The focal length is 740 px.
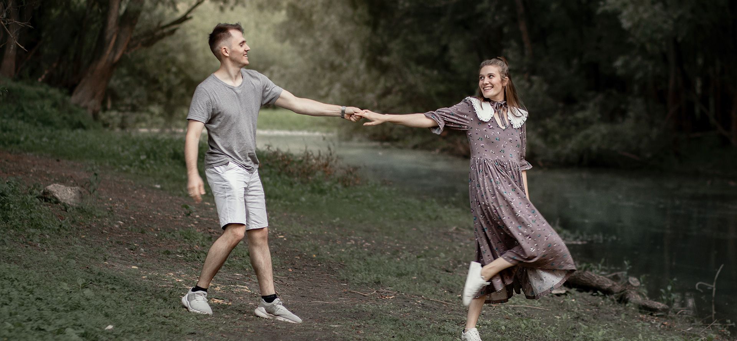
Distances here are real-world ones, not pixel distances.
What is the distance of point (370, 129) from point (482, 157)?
2826 centimetres

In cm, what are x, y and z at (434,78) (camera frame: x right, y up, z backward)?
(277, 384, -3102)

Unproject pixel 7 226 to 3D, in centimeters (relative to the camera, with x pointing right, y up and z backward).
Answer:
(-340, -52, -698)

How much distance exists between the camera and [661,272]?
10.2m

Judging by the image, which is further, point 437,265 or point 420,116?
point 437,265

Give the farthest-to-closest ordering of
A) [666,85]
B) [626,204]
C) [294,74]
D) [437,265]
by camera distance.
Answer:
[294,74] > [666,85] > [626,204] > [437,265]

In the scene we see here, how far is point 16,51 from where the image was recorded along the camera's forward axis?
21.1 metres

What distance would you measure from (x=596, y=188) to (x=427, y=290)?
43.6ft

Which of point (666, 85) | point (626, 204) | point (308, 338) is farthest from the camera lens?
point (666, 85)

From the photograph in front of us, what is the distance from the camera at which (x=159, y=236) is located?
26.7ft

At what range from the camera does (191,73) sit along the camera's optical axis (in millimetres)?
33062

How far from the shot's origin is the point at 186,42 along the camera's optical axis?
107 ft

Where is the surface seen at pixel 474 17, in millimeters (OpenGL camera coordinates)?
(4434, 6398, -30984)

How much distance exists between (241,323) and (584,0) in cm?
2295

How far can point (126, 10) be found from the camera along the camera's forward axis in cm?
2200

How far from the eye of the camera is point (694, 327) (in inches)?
304

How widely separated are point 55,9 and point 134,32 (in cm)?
444

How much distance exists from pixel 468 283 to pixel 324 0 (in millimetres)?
29827

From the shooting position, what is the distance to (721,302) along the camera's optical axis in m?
8.76

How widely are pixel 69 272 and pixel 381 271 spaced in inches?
137

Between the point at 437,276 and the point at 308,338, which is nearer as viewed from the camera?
the point at 308,338

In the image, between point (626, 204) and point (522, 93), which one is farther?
point (522, 93)

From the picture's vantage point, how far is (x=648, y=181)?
2159cm
